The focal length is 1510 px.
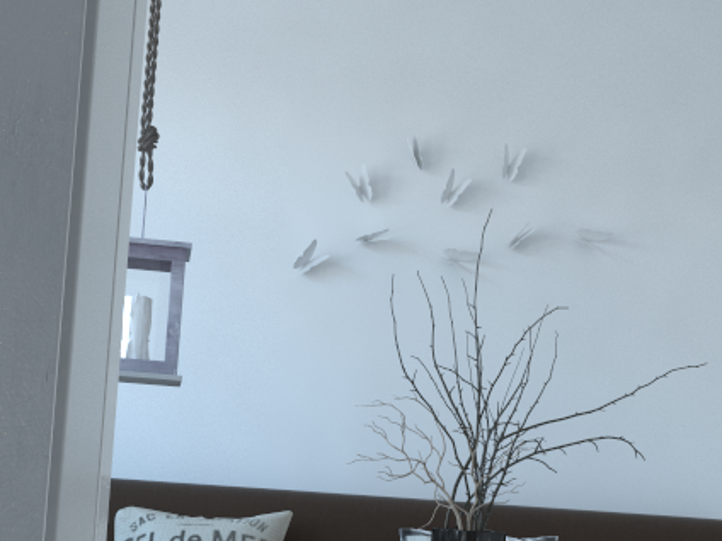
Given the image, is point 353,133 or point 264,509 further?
point 353,133

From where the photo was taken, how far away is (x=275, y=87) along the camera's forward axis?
498 cm

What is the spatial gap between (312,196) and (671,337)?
1270 millimetres

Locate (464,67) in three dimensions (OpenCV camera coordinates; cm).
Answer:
(34, -66, 504)

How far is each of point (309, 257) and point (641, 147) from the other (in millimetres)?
1169

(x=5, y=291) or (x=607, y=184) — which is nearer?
(x=5, y=291)

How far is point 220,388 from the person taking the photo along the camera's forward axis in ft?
15.9

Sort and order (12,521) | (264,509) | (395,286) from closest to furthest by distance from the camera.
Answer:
(12,521) < (264,509) < (395,286)

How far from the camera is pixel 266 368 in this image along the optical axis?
4.85 m

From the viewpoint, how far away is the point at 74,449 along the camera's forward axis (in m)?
0.90

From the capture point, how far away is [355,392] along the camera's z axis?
486 cm

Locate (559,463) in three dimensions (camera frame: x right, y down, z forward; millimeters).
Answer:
(649, 630, 4882)

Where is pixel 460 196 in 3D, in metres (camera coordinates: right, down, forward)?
(0.33, -0.24, 4.98)

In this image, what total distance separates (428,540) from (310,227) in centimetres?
114

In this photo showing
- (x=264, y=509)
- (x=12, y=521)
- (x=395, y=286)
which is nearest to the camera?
(x=12, y=521)

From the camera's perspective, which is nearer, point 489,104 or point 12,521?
point 12,521

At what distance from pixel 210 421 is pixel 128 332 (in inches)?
54.2

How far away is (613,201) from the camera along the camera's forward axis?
502 cm

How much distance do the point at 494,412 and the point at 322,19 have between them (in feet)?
4.57

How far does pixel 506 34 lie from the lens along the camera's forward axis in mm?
5071

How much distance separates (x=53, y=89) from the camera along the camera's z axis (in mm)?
796

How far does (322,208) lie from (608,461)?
4.09 feet

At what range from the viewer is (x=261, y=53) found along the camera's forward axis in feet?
16.4
